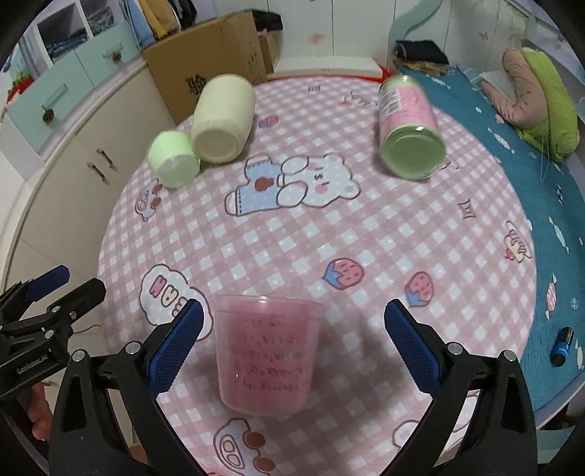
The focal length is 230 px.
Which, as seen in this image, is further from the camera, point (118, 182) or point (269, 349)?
point (118, 182)

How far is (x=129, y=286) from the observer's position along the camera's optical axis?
0.197 m

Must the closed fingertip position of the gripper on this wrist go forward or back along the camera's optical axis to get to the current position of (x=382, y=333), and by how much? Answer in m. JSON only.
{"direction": "forward", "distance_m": 0.023}

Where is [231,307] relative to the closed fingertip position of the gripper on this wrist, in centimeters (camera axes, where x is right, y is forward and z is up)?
(-3.2, -2.1, 0.1)

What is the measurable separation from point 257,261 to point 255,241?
0.020 m

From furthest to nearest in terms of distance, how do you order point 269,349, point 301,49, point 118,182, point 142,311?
1. point 301,49
2. point 118,182
3. point 142,311
4. point 269,349

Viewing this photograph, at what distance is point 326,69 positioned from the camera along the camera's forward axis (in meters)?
1.024

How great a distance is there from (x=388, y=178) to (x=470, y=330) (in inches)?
6.75

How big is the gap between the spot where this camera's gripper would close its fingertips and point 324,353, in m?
0.059

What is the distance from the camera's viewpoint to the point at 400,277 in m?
0.171

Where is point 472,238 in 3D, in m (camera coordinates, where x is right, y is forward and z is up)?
(0.180, 0.174, 0.000)

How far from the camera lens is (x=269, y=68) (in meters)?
1.023

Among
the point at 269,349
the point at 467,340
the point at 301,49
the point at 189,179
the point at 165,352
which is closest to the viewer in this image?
the point at 165,352

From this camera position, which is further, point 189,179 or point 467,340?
point 189,179

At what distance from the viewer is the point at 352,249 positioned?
0.188 m

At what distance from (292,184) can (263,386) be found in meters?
0.186

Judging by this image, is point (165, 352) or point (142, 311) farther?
point (142, 311)

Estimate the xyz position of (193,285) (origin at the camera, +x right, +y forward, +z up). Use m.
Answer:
(-0.090, 0.190, -0.043)

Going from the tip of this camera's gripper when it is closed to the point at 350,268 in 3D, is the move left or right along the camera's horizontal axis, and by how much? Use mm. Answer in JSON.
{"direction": "right", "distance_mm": 47}

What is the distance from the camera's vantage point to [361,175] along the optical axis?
0.223 metres

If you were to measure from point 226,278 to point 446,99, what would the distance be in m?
1.240

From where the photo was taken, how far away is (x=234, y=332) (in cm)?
10.6

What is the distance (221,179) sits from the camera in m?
0.246

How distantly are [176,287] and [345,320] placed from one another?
154mm

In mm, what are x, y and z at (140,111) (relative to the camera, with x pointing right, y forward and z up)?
(-673, 712, 558)

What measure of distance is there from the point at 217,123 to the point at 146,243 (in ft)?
0.504

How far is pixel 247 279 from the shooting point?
187 mm
